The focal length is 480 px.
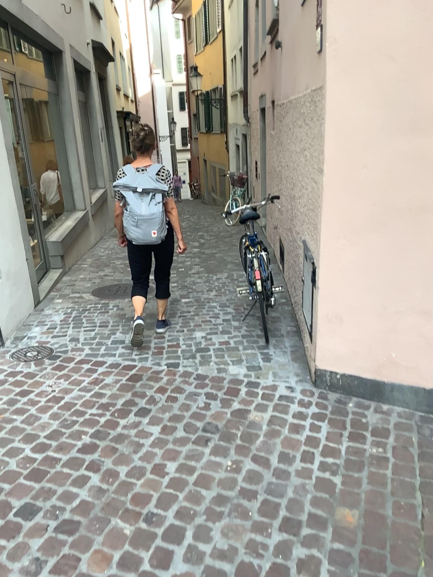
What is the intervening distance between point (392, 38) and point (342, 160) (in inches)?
22.5

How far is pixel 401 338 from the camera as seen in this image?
257 cm

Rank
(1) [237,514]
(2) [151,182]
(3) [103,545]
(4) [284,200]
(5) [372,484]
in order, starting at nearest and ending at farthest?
(3) [103,545], (1) [237,514], (5) [372,484], (2) [151,182], (4) [284,200]

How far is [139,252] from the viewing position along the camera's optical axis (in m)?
3.54

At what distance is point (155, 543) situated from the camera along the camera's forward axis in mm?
1821

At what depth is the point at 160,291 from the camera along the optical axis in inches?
148

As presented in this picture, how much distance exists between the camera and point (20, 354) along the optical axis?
3.32 meters

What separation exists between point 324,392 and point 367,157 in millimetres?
1313

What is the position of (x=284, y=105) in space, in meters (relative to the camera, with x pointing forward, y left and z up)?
(3.77, -0.54, 1.39)

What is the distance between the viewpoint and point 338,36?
226cm

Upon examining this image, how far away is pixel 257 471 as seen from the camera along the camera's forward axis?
2178mm

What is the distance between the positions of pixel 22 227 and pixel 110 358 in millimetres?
1761

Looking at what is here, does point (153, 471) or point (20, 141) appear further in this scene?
point (20, 141)

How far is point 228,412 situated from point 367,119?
167cm

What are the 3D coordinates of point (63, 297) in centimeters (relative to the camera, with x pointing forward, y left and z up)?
(452, 144, -15)

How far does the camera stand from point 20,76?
174 inches

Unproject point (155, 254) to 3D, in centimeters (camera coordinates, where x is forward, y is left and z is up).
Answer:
(359, 45, 21)

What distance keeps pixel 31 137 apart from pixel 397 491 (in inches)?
175

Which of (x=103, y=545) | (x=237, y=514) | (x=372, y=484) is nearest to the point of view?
(x=103, y=545)

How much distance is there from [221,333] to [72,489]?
5.72 feet

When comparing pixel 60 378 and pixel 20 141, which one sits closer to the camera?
pixel 60 378

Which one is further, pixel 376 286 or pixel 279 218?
pixel 279 218

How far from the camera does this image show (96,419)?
8.36 ft
